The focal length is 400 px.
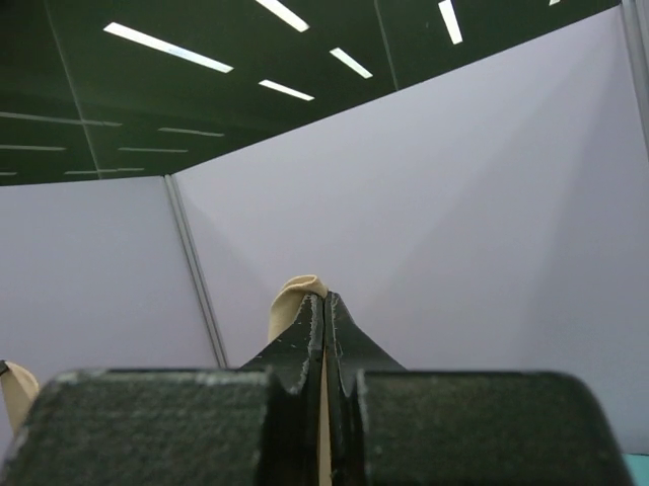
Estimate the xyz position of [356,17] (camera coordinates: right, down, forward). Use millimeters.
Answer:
(204, -1690, 2893)

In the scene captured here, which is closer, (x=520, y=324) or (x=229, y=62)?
(x=520, y=324)

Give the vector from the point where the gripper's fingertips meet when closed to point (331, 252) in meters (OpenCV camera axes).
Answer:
(0.008, -0.006, 0.925)

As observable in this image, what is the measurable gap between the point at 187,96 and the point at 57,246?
8.991 ft

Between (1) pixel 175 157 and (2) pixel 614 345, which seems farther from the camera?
(1) pixel 175 157

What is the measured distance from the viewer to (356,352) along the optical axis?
3.46 inches

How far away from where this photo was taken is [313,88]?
3.512 metres

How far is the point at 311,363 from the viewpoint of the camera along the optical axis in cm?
8.2

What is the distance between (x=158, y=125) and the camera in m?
3.502

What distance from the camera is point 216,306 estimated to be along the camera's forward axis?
1269 millimetres

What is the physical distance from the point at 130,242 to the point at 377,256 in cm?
67.8

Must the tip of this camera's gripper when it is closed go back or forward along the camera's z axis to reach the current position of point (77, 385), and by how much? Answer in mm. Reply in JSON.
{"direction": "back", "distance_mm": 115}

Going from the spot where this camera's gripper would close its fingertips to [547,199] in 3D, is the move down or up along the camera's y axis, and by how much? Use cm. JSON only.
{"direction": "up", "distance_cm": 12.2}

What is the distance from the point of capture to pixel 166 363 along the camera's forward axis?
1152 mm

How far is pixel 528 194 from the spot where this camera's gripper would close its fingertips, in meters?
0.848

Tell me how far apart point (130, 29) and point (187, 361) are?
97.36 inches

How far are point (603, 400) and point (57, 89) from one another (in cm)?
357.3

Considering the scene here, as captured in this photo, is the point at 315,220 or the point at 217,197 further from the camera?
the point at 217,197

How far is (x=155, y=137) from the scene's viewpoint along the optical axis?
136.82 inches

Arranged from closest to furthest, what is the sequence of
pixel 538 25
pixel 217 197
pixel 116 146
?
1. pixel 217 197
2. pixel 538 25
3. pixel 116 146

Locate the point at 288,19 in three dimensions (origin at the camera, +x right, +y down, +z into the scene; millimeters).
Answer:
(-287, -1627, 2810)

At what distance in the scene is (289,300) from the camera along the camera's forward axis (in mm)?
144

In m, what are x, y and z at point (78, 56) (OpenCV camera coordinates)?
(-1.735, -1.329, 2.722)

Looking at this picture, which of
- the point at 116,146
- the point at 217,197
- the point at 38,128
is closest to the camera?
the point at 217,197

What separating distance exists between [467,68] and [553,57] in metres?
0.164

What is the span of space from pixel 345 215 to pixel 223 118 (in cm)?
301.4

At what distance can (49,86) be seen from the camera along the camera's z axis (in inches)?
110.33
